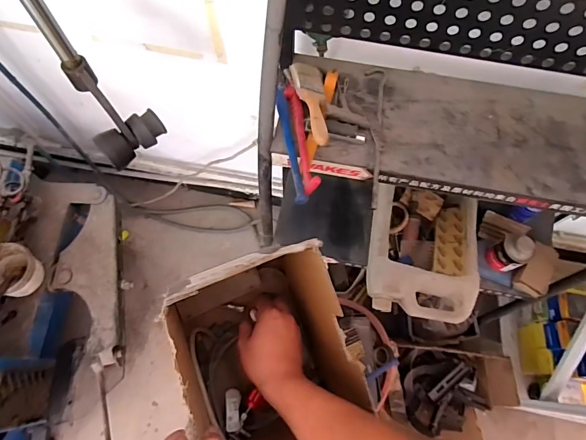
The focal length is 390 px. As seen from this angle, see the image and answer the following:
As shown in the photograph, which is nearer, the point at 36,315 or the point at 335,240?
the point at 335,240

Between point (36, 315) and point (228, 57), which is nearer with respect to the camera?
point (228, 57)

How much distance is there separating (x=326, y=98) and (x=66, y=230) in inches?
34.71

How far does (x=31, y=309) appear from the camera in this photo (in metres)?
1.023

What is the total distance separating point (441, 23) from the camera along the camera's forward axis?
0.541m

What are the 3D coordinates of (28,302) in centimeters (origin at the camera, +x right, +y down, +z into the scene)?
(-67.9, 20.7, 102.5)

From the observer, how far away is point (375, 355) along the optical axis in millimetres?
1003

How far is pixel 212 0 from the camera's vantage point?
27.16 inches

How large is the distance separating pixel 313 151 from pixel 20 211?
836 mm

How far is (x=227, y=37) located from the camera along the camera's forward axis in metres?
0.771

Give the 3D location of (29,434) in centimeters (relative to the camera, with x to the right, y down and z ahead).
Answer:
(-73.9, 59.2, 115.3)

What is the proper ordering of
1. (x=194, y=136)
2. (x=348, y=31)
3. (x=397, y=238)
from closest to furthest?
(x=348, y=31) < (x=397, y=238) < (x=194, y=136)

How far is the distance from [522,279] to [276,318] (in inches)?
24.42

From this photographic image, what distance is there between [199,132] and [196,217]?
0.348m

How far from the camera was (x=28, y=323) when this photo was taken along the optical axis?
101.2cm

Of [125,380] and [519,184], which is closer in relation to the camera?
[519,184]

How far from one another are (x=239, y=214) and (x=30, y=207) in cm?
65.9

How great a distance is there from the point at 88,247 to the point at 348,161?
2.734 feet

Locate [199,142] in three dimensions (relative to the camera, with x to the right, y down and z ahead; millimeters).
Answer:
(-314, -266, 1280)

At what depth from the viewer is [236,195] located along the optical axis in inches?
58.13

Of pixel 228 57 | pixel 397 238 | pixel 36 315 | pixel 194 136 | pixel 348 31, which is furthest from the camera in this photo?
pixel 194 136

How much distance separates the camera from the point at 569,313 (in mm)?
1059

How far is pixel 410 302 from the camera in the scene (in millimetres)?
811
